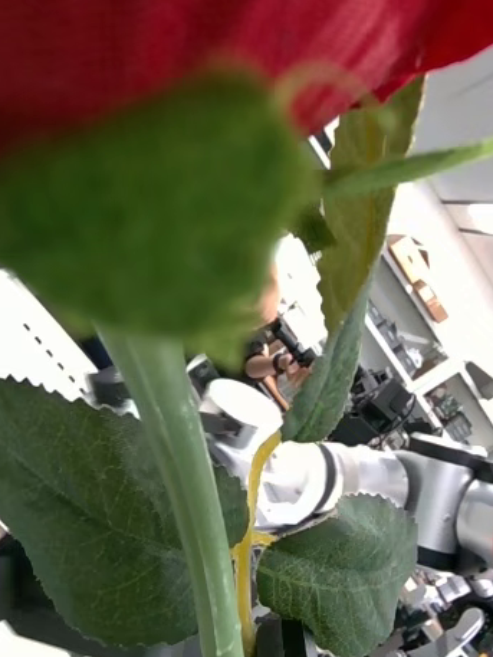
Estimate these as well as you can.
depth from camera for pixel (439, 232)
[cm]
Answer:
555.9
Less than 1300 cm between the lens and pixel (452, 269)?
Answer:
yes
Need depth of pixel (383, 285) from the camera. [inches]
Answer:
222.2
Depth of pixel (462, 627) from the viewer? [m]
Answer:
2.017
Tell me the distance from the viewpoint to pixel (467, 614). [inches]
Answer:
80.0
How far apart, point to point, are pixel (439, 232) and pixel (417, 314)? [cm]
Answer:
82.7
